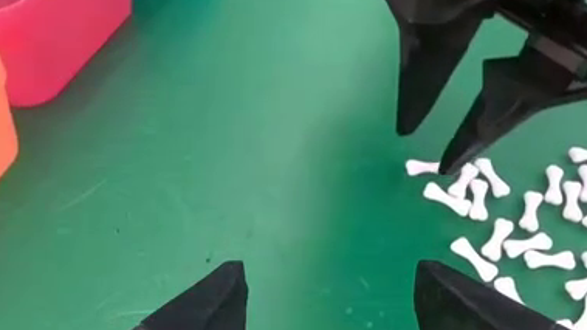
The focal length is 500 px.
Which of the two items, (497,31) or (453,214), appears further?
(497,31)

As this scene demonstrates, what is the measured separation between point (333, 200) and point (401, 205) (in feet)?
0.120

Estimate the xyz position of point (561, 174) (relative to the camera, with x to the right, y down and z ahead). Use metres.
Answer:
(0.152, 0.006, 0.287)

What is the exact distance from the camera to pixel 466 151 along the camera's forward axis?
24.4 cm

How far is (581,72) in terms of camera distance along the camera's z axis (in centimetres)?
18.5

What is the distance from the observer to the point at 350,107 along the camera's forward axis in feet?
1.007

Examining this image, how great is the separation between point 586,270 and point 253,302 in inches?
6.64

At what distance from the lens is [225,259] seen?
0.766 ft

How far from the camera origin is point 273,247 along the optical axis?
0.241 metres

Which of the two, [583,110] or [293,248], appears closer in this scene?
[293,248]

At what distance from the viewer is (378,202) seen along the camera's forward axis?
26.4cm

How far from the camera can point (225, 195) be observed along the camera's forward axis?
0.840 feet

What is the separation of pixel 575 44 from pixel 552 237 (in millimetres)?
114

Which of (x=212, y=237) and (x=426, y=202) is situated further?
(x=426, y=202)

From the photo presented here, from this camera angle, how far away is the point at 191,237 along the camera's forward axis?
0.239 m

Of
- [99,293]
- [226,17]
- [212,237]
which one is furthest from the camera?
[226,17]

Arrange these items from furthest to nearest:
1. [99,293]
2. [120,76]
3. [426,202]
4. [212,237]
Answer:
[120,76]
[426,202]
[212,237]
[99,293]

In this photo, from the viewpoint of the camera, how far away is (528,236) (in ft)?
0.855

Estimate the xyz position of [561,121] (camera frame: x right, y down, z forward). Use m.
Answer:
(0.169, -0.027, 0.320)

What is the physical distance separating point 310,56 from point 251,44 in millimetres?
39

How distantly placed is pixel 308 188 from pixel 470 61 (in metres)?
0.163

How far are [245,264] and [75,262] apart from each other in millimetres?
77

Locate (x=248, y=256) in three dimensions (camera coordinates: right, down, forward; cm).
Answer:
(-2.1, 4.4, 23.6)
